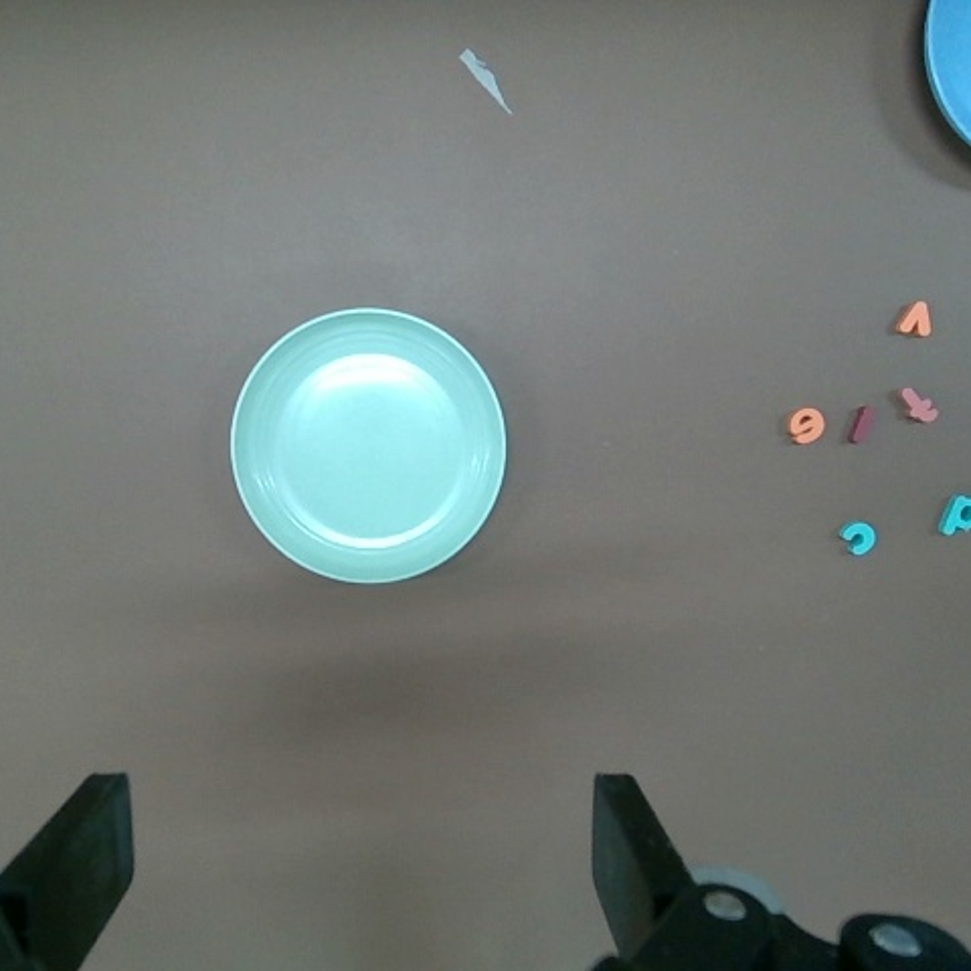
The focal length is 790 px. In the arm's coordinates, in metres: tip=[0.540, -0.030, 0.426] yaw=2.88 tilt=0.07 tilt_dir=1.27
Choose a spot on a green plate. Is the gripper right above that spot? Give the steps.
Green plate: pixel (369, 429)
Going straight down, the gripper lands at: (400, 489)
Error right in the image ≈ -0.022 m
Error up in the image ≈ 0.045 m
Image right, in the arm's axes = (cos(yaw), sin(yaw)) = (cos(2.88), sin(2.88)) = (-0.966, 0.259)
Image up, in the arm's axes = (-sin(yaw), cos(yaw)) = (-0.259, -0.966)
Move = error right · image right + error up · image up = -0.022 · (-0.966, 0.259) + 0.045 · (-0.259, -0.966) = (0.010, -0.049) m
New position = tip + move = (0.540, -0.030) + (0.010, -0.049) = (0.550, -0.079) m
Distance to move = √(0.010² + (-0.049)²) = 0.050 m
Lined up (within 0.02 m)? 0.050 ≥ 0.02, so no
